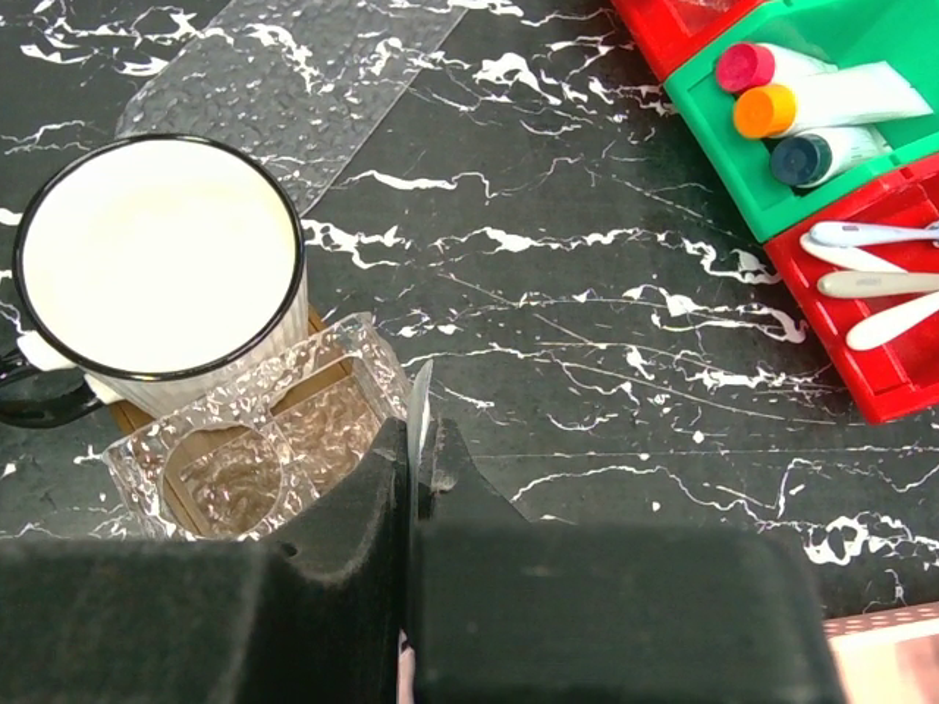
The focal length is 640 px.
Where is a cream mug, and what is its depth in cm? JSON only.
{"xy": [160, 245], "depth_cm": 20.7}
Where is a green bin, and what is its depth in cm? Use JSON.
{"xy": [920, 35], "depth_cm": 40.8}
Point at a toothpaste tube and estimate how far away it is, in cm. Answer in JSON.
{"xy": [864, 94], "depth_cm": 38.5}
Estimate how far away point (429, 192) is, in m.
0.37
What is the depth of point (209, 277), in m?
0.21
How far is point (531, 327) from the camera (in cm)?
35.8
